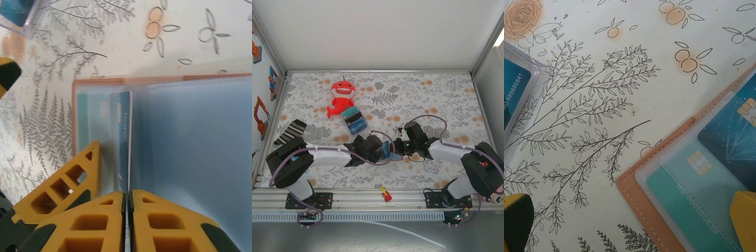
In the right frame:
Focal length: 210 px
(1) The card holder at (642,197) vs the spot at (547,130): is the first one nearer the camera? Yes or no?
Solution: Yes.
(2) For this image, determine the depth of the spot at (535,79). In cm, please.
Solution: 14.5 cm.
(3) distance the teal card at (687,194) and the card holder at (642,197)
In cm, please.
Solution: 2.5 cm.
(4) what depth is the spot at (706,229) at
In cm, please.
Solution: 9.5 cm.
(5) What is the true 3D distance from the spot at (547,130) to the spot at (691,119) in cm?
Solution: 9.4 cm.
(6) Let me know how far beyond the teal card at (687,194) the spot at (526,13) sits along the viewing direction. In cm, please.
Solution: 7.0 cm.
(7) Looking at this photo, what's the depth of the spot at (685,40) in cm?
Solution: 12.9 cm.
